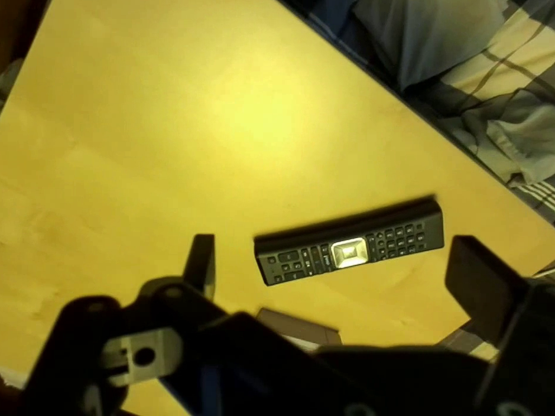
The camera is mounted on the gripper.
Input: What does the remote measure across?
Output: Just about 4.8 cm.
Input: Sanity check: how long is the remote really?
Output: Around 18.2 cm, longest side.
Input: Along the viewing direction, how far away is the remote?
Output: The remote sits about 42.1 cm away.
